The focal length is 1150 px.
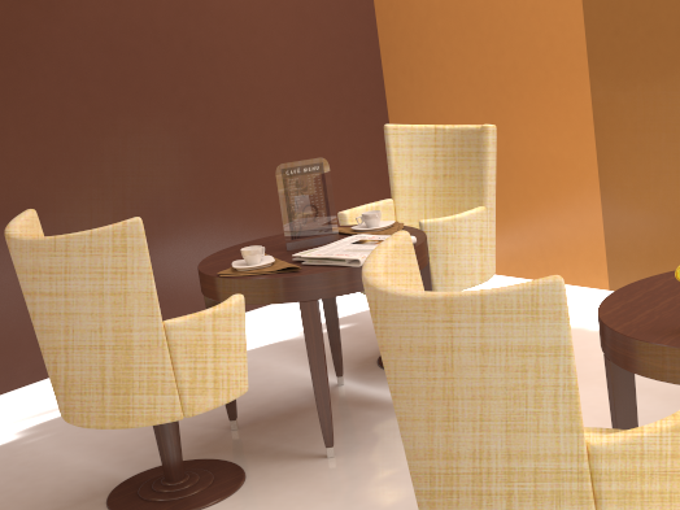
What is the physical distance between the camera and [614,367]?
2.92 meters

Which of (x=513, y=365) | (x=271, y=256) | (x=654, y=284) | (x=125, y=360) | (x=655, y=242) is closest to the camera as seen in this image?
(x=513, y=365)

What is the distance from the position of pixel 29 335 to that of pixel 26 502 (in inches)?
48.6

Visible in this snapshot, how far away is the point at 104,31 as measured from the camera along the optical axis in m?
5.38

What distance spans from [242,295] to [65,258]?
594 millimetres

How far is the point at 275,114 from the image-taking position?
601cm

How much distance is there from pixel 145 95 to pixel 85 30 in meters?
0.42

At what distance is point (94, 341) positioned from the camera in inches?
142

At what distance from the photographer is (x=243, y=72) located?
5.87m

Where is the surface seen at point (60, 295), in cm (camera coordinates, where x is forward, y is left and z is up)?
(358, 85, -12)

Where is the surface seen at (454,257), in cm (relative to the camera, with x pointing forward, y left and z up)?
(474, -48, -1)

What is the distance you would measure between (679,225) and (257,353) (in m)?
2.07

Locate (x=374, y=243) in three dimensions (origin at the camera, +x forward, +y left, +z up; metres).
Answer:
(4.18, -0.13, 0.04)

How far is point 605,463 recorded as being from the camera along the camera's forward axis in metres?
2.18

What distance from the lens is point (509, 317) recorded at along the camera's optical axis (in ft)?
6.90

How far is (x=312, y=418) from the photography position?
4.57 meters

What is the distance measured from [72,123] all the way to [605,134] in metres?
2.43

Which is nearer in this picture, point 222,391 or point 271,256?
point 222,391

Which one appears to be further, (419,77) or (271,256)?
(419,77)

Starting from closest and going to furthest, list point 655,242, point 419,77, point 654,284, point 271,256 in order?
1. point 654,284
2. point 271,256
3. point 655,242
4. point 419,77

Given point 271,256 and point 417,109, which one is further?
point 417,109

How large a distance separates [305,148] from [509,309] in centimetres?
413

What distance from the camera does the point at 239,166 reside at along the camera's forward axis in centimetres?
590
